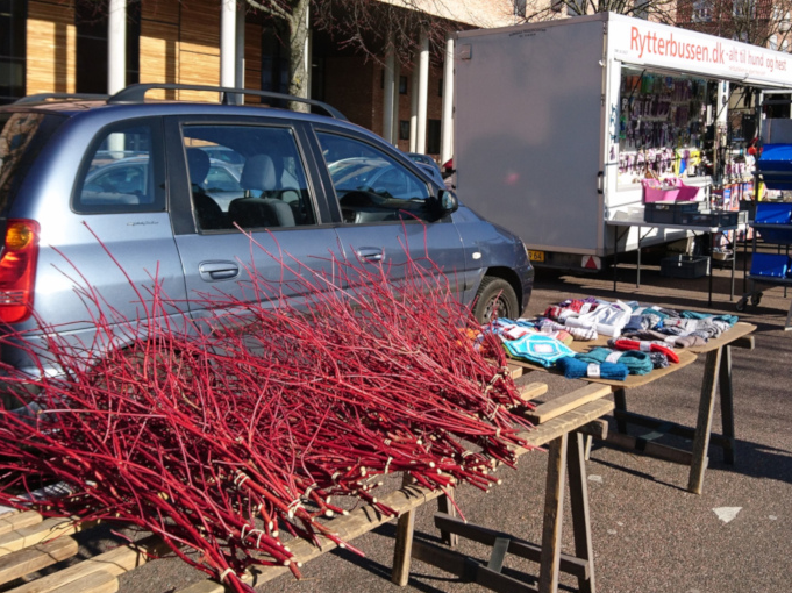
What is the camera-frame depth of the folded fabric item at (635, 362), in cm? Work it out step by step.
Edge pixels: (618, 362), (653, 362)
Actual size across the view ≈ 14.7 cm
Apparent size = 653 - 618 = 35 px
Focal length ≈ 910 px
Distance from the camera = focal length · actual size / apparent size = 910 · 14.7 / 35 = 382.2 cm
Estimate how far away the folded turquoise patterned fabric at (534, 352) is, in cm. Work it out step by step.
Edge pixels: (503, 342), (574, 352)
Actual size across the view ≈ 30.6 cm
Apparent size = √((574 - 503)² + (352 - 342)²) = 72 px
Distance from the camera = focal length · actual size / apparent size = 910 · 30.6 / 72 = 386.8 cm
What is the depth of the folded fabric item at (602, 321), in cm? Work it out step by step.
Edge pixels: (567, 317), (620, 333)
Actual size across the view ≈ 27.8 cm
Apparent size = √((620 - 567)² + (333 - 317)²) = 55 px
Distance from the camera = focal length · actual size / apparent size = 910 · 27.8 / 55 = 460.0 cm
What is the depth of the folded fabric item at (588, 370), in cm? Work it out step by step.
Edge pixels: (556, 366), (628, 370)
Actual size across the view ≈ 29.5 cm
Apparent size = √((628 - 556)² + (370 - 366)²) = 72 px
Distance from the camera = focal length · actual size / apparent size = 910 · 29.5 / 72 = 372.8 cm
